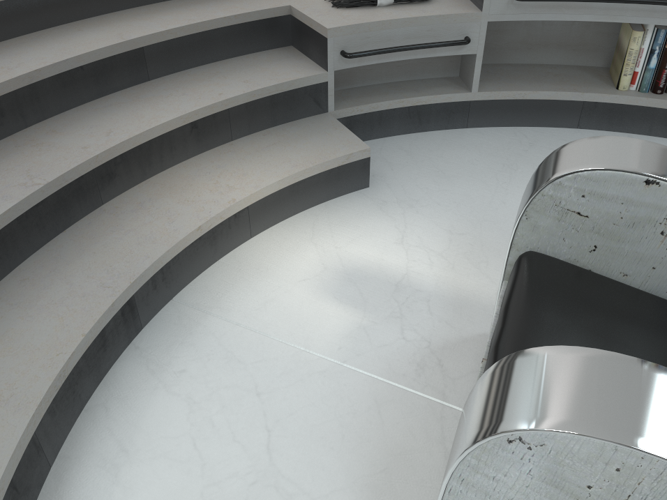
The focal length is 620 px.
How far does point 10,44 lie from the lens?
2.20 m

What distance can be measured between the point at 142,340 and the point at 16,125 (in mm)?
875

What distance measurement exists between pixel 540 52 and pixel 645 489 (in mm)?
2562

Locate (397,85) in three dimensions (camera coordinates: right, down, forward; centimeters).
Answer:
(29, -74, 275)

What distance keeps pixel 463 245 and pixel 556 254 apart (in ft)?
2.37

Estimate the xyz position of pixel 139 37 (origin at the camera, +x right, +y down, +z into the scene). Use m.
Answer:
(-0.72, -0.79, 2.26)

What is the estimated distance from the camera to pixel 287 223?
2.21 metres

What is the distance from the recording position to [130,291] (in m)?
1.69

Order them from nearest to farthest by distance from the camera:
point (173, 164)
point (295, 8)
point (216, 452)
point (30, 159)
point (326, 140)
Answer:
point (216, 452) < point (30, 159) < point (173, 164) < point (326, 140) < point (295, 8)

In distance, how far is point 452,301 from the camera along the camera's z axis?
6.18 ft

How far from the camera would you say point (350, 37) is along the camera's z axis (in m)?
2.39

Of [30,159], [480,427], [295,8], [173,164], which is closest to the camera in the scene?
[480,427]

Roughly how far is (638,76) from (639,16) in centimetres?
29

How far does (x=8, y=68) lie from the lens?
6.61 ft

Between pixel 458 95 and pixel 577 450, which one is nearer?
pixel 577 450

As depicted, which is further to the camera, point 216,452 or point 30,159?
point 30,159

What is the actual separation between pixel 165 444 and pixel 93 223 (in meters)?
0.77

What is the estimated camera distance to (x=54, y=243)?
184cm

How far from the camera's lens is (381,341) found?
5.76 feet

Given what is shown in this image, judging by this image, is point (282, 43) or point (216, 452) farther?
point (282, 43)

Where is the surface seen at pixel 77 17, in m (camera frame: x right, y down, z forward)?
(-1.01, -0.92, 2.41)

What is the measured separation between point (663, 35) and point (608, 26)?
33 cm

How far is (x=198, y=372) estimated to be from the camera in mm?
1669
